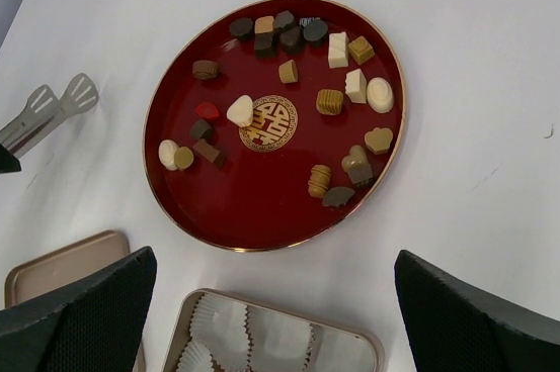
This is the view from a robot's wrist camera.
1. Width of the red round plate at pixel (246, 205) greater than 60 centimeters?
No.
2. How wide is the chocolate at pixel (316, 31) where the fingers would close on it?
I'd say 3.0 centimeters.
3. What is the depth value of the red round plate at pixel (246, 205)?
It's about 42.5 centimeters away.
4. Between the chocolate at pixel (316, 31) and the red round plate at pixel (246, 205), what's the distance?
21.5 centimeters
